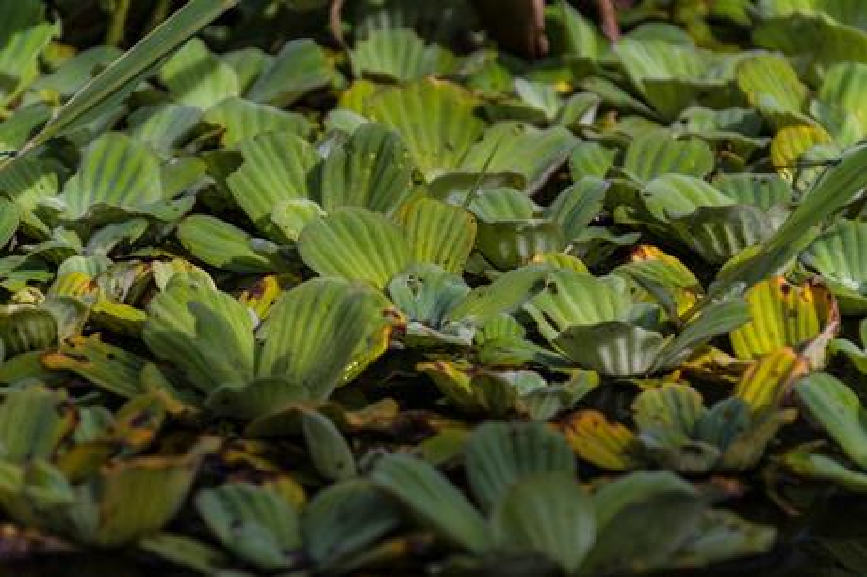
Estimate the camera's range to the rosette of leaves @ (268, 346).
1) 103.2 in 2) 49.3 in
2) 49.3 in

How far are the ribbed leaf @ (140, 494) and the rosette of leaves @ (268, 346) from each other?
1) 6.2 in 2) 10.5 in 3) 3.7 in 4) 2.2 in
1) 6.2 in

